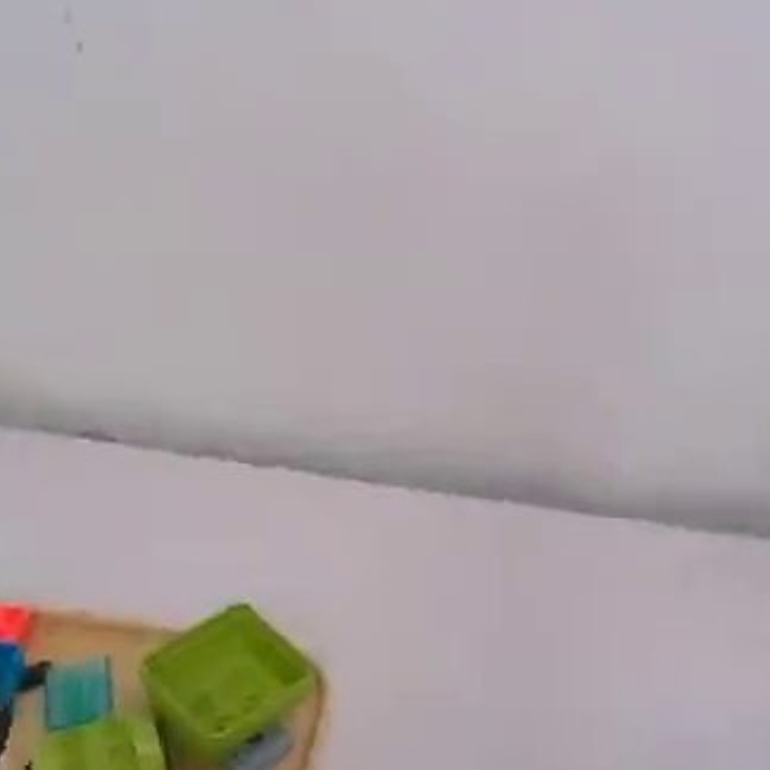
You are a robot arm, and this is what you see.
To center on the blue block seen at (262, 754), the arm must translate left.
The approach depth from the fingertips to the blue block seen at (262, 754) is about 24 cm.
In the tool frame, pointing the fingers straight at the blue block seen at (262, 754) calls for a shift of 9 cm to the left and 31 cm down.
